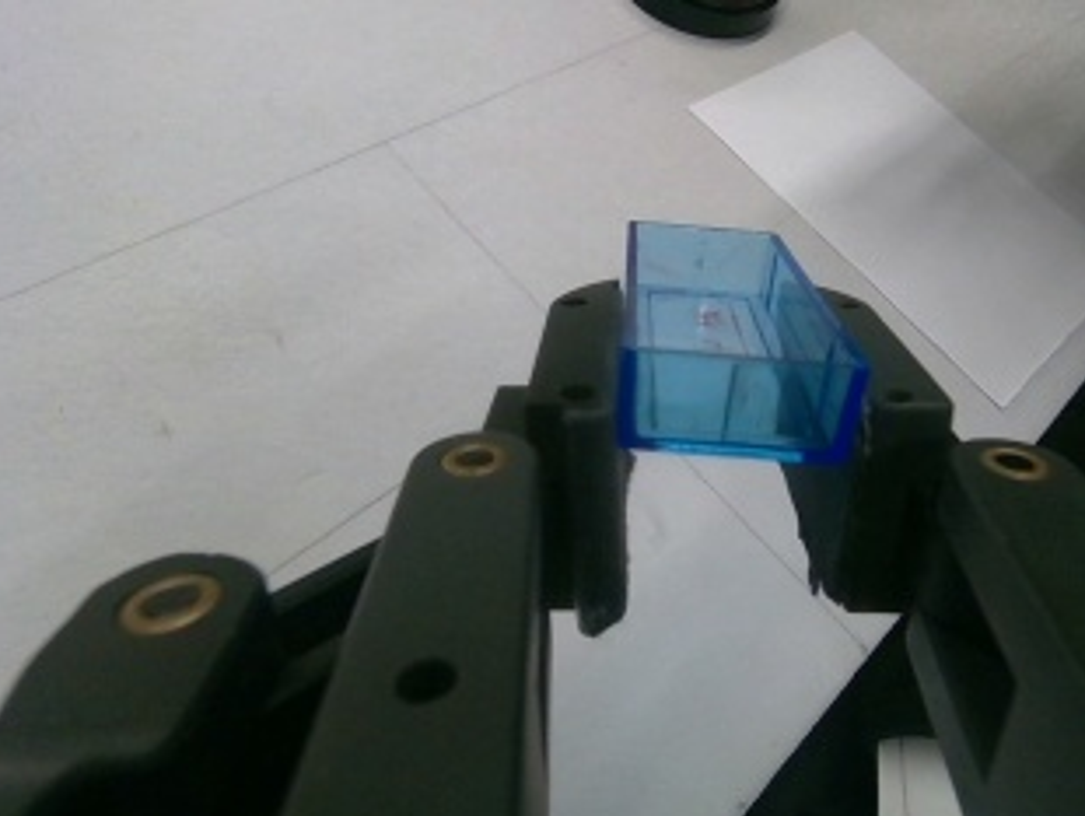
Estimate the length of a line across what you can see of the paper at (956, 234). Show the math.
Real size ≈ 14.8 cm
Opposite edges: (779, 67), (1067, 339)
Size in the image = √((1067 − 779)² + (339 − 67)²) = 396 px
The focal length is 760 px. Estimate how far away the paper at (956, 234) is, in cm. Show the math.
Depth = focal length × real size / size in the image = 760 × 14.8 / 396 = 28.4 cm
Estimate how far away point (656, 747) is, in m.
0.167
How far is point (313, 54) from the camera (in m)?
0.236
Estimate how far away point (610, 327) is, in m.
0.101
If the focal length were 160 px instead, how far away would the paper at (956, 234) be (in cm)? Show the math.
Depth = focal length × real size / size in the image = 160 × 14.8 / 396 = 6.0 cm
